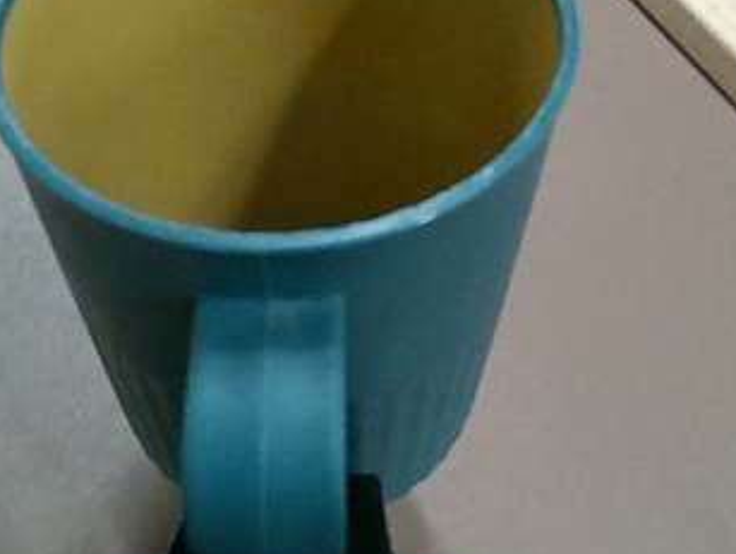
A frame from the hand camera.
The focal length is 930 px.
I want to know how far pixel x=164, y=358 is from the camera.
Answer:
4.8 in.
Can you tell if pixel x=351, y=353 is more than 3.1 in away from the camera?
Answer:
Yes
depth from camera for pixel x=61, y=44
Answer:
5.3 in, roughly.
Farther one, pixel x=68, y=13 or pixel x=619, y=545?
Answer:
Pixel x=619, y=545 is more distant.
I'm wondering how far pixel x=619, y=545 is from pixel x=68, y=13.
Answer:
I'd say 7.4 in.
What's the camera depth reading for pixel x=192, y=545?
Answer:
It's roughly 4.1 in from the lens.
What is the distance between the camera and pixel x=137, y=49?
Answer:
Its depth is about 5.9 in.
Give an estimate of the distance between pixel x=164, y=358 and pixel x=137, y=49.
Answer:
About 2.2 in.
